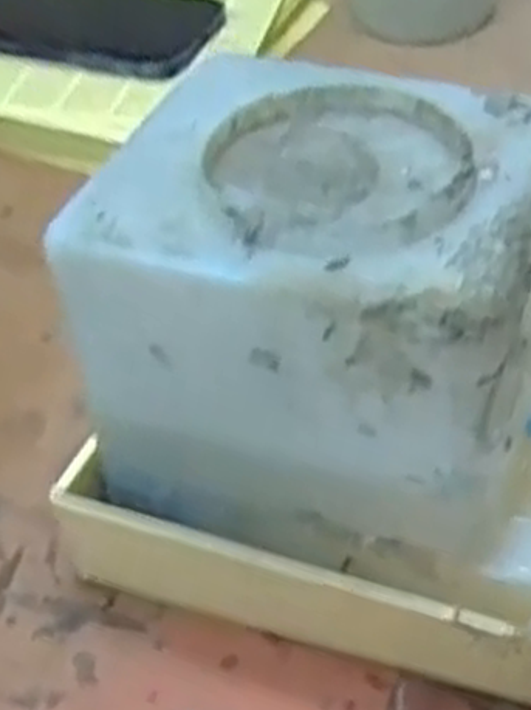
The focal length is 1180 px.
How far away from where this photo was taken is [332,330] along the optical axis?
0.878 ft

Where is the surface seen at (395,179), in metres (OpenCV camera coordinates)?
(0.033, -0.044, 0.305)

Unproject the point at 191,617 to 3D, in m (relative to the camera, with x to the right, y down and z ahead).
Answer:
(-0.022, 0.077, 0.342)

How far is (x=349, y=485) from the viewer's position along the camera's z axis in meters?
0.30

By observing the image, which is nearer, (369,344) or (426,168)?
(369,344)

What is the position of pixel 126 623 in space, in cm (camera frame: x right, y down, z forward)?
(-4.1, 7.9, 34.4)

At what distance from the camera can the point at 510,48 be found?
0.58 m

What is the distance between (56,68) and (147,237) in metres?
0.29

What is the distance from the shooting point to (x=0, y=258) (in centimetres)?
49.3

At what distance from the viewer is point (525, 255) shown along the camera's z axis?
0.27m

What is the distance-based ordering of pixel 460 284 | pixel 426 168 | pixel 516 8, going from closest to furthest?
pixel 460 284 → pixel 426 168 → pixel 516 8

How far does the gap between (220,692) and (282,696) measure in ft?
0.06

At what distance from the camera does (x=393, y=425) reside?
0.28 meters

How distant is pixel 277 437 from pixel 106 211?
0.07 m

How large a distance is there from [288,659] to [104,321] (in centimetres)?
11.0

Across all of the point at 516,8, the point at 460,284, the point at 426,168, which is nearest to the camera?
the point at 460,284

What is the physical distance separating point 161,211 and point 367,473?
8.1cm

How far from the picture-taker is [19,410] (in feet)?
1.40

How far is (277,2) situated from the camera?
23.86 inches

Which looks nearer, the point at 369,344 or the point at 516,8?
the point at 369,344

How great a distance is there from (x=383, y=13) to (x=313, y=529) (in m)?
0.35

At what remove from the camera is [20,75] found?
0.56m
